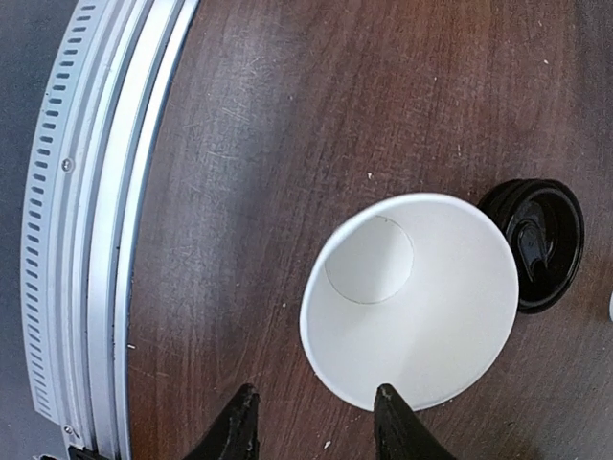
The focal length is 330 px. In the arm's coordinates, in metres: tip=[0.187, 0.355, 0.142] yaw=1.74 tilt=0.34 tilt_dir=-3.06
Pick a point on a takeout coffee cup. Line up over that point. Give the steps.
Takeout coffee cup: pixel (409, 301)
Where the gripper would land: (314, 373)
Gap right in the image ≈ 0.061 m
Gap up in the image ≈ 0.001 m
Image right, in the arm's axes = (cos(yaw), sin(yaw)) = (cos(1.74), sin(1.74)) = (-0.168, 0.986)
Image up, in the arm's axes = (-sin(yaw), cos(yaw)) = (-0.986, -0.168)
Move = gap right × image right + gap up × image up = 0.061 × (-0.168, 0.986) + 0.001 × (-0.986, -0.168) = (-0.011, 0.060) m
Target = tip + move = (0.187, 0.355) + (-0.011, 0.060) = (0.176, 0.415) m
Distance to move = √((-0.011)² + 0.060²) = 0.061 m
Lined up to begin with (within 0.02 m)? 0.061 ≥ 0.02, so no
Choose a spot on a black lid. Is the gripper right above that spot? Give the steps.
Black lid: pixel (537, 215)
Where the gripper would land: (314, 373)
Gap right in the image ≈ 0.159 m
Gap up in the image ≈ 0.053 m
Image right, in the arm's axes = (cos(yaw), sin(yaw)) = (cos(1.74), sin(1.74)) = (-0.168, 0.986)
Image up, in the arm's axes = (-sin(yaw), cos(yaw)) = (-0.986, -0.168)
Move = gap right × image right + gap up × image up = 0.159 × (-0.168, 0.986) + 0.053 × (-0.986, -0.168) = (-0.079, 0.148) m
Target = tip + move = (0.187, 0.355) + (-0.079, 0.148) = (0.108, 0.503) m
Distance to move = √((-0.079)² + 0.148²) = 0.168 m
Lined up (within 0.02 m)? 0.168 ≥ 0.02, so no
